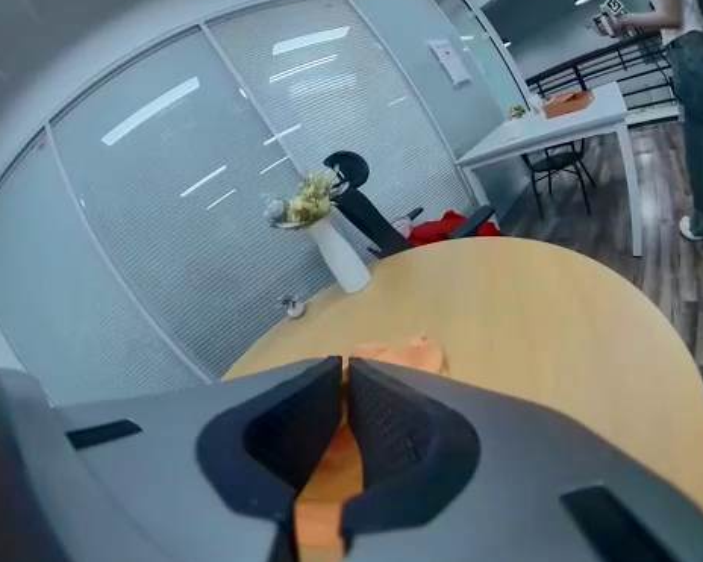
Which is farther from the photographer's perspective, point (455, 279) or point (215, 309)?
point (215, 309)

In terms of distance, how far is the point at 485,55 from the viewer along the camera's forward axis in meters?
1.595

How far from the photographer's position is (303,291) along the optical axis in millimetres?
1254

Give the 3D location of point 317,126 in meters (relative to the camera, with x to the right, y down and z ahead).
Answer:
(-0.196, -0.872, 1.107)

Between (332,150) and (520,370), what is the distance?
130.2 centimetres

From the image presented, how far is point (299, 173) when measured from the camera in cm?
111.9

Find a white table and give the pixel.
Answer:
(553, 128)

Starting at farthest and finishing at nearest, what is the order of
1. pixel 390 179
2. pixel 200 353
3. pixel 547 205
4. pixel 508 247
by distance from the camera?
pixel 547 205
pixel 390 179
pixel 200 353
pixel 508 247

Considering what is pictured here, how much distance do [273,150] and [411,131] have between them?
962mm

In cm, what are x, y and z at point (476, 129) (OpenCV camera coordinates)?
(112.4, -130.4, 159.8)

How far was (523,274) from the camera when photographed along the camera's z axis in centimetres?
34.1

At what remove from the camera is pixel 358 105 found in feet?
3.846

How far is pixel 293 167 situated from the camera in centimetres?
110.4

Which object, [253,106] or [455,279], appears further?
[253,106]

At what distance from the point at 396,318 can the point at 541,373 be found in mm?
285

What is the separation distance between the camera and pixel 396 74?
4.032ft

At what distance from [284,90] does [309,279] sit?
1.101 m

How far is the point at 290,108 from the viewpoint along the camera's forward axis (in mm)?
1025
